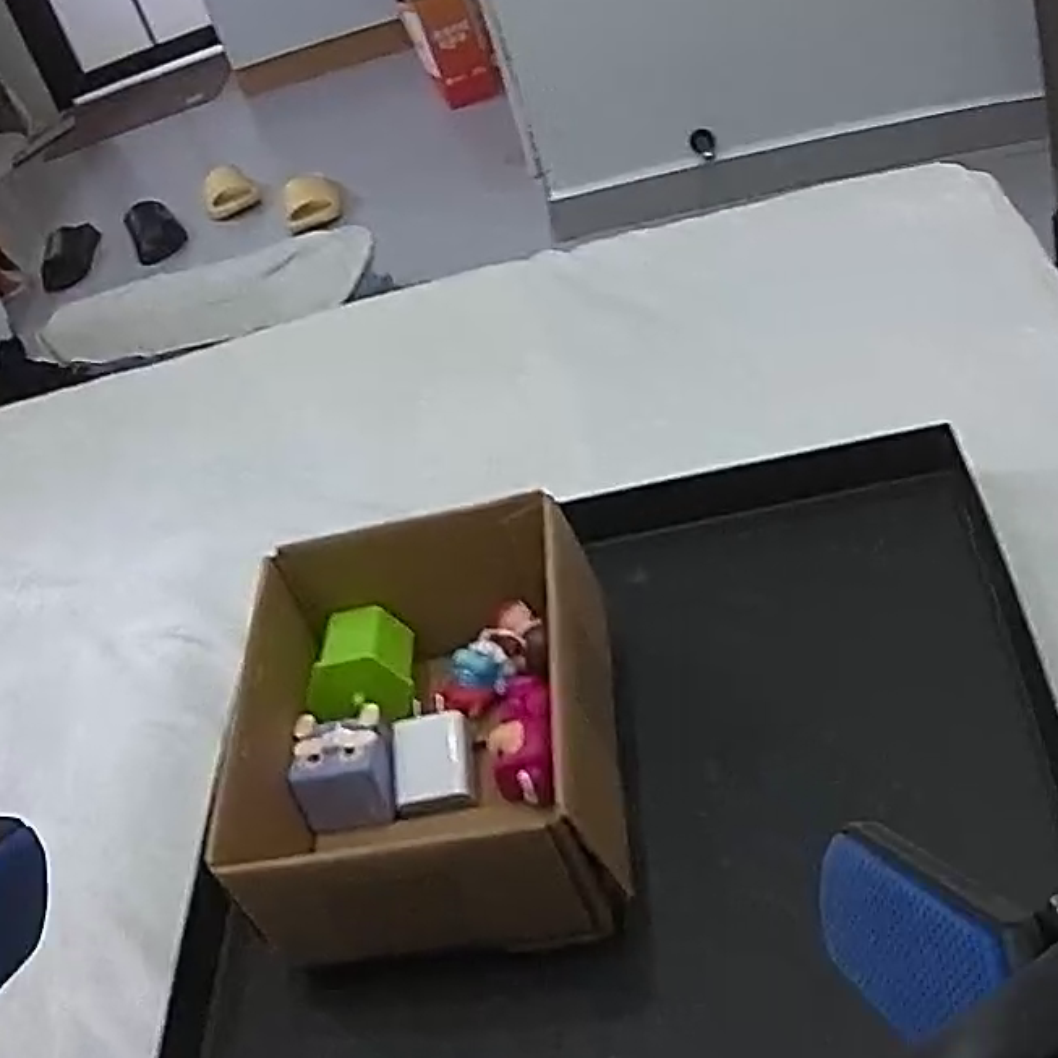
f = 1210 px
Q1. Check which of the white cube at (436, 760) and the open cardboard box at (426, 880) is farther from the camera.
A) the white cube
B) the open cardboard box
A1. A

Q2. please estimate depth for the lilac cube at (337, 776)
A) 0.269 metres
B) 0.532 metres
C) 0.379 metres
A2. B

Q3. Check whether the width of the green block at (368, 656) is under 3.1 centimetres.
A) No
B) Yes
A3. A

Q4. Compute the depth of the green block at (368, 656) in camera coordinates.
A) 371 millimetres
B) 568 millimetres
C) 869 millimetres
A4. B

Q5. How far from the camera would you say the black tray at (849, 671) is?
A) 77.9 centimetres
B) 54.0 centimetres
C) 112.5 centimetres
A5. B

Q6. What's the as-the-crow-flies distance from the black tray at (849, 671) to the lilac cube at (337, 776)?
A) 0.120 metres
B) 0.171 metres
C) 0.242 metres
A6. C

